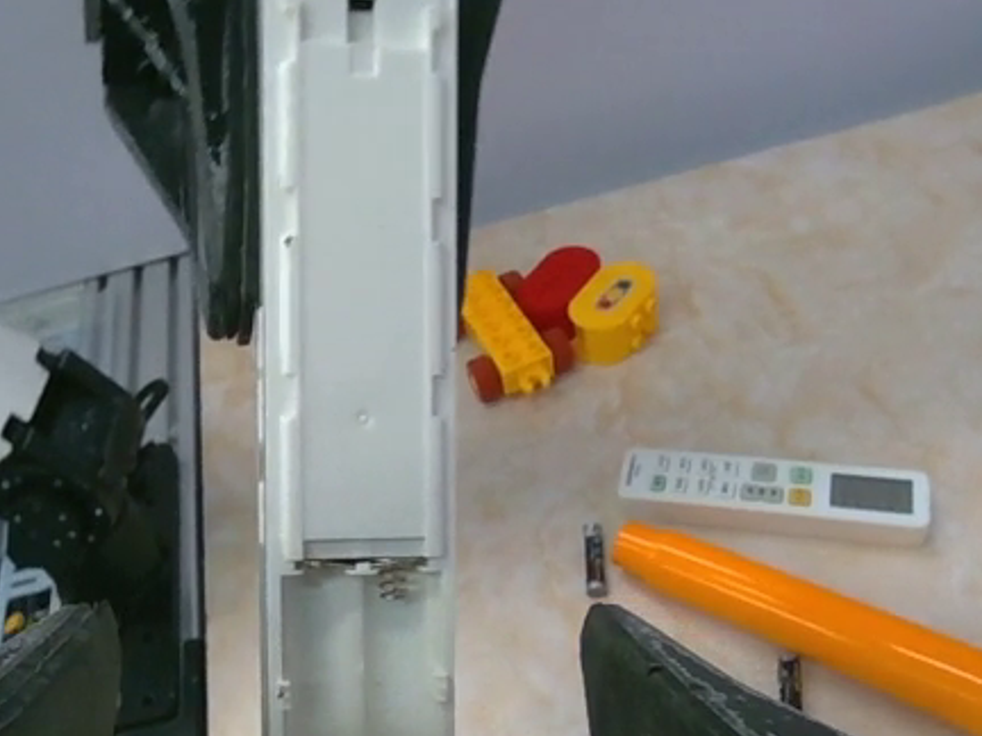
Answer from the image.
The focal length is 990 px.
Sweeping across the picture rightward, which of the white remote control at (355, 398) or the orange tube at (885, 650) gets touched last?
the orange tube
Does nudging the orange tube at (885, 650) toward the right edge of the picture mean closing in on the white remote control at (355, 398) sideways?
no
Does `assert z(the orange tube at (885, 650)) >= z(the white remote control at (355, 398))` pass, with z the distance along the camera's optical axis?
yes
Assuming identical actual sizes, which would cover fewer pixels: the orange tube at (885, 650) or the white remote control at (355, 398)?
the orange tube
